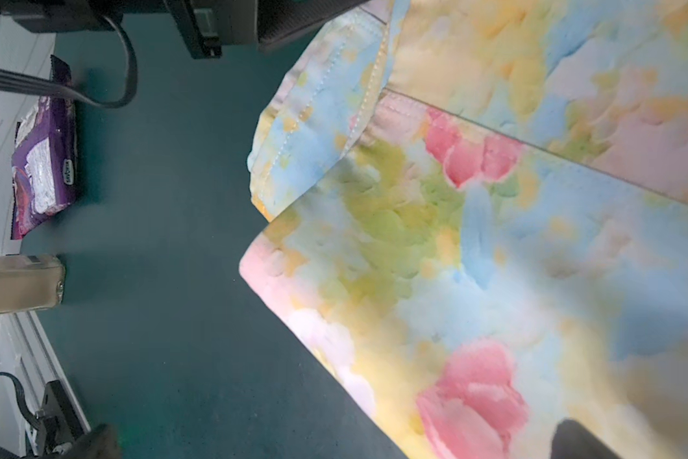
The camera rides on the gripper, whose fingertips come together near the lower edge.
Give me the range from the camera to the cloth seen at (569, 260).
=> 0.145 metres.
Estimate the sideways and vertical offset of the cloth seen at (569, 260) from the gripper's line of sight.
=> 0.082 metres to the right; 0.008 metres up.
